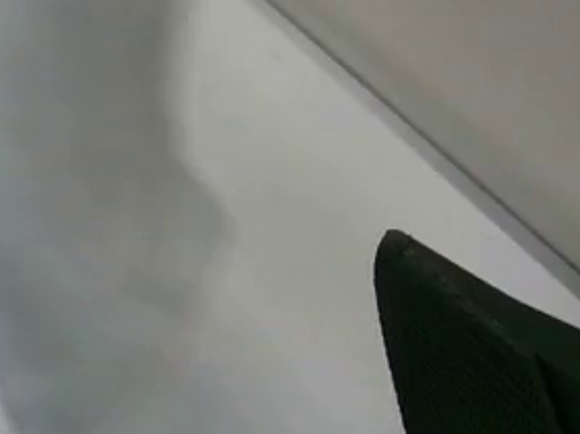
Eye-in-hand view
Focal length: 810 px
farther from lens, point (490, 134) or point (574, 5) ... point (490, 134)
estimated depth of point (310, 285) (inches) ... 25.9
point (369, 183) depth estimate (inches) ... 27.9
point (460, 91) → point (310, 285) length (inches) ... 8.3
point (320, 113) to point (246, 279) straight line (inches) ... 6.8
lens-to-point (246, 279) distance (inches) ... 25.6
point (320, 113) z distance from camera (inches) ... 28.6
